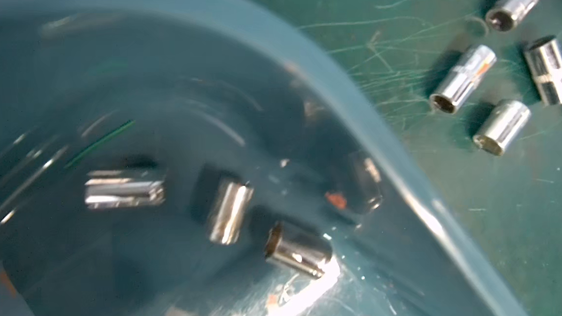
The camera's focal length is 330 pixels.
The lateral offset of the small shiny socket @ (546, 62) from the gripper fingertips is 11 centimeters right.
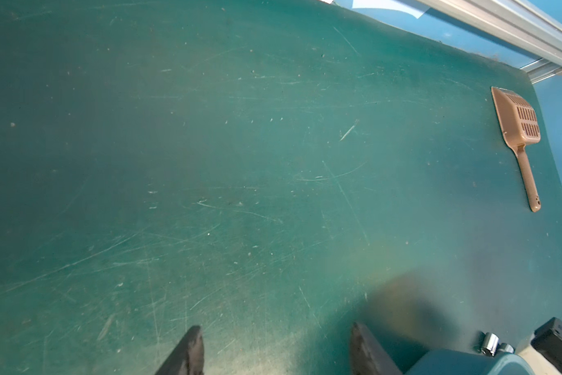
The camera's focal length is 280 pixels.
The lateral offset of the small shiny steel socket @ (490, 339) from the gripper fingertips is 23 centimeters right.
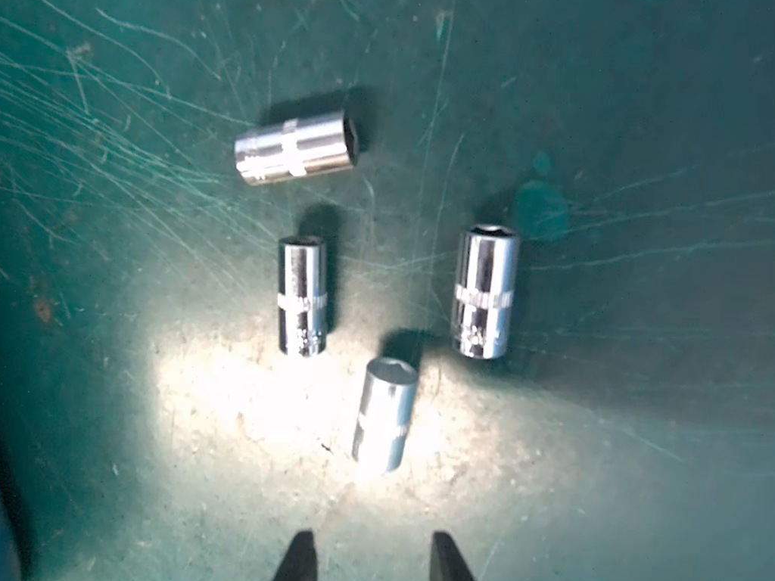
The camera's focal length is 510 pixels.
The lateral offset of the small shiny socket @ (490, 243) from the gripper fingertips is 3 centimeters right.
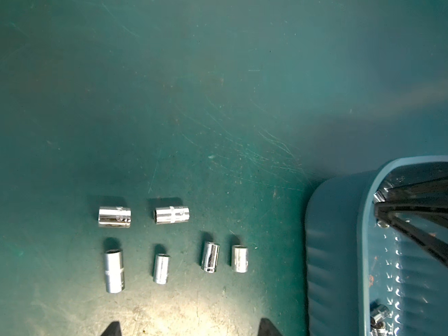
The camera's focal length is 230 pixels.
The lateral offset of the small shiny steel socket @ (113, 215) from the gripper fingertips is 5 centimeters left.
